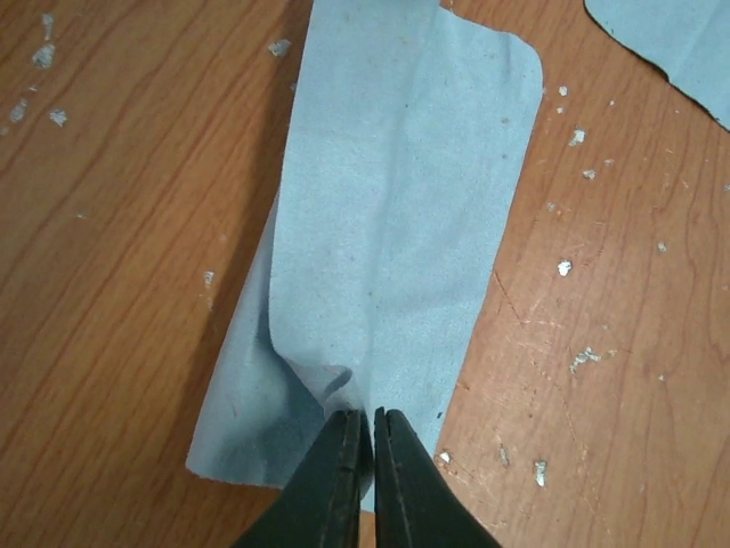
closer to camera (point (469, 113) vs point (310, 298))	point (310, 298)
